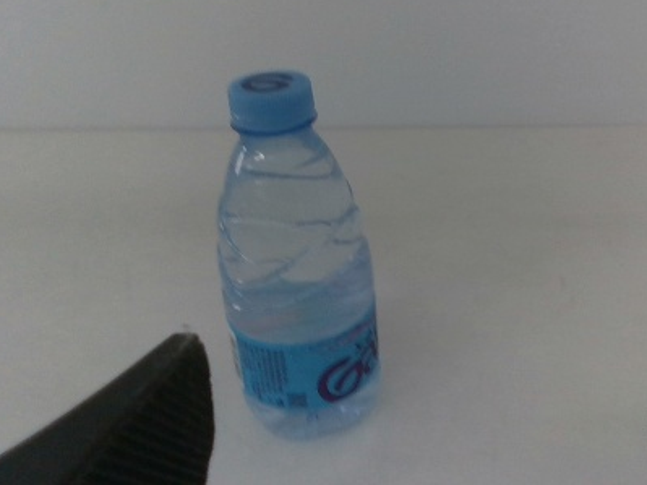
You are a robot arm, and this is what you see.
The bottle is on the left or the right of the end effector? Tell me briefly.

Hmm, left.

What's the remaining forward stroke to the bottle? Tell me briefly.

6.2 inches from the fingertips.

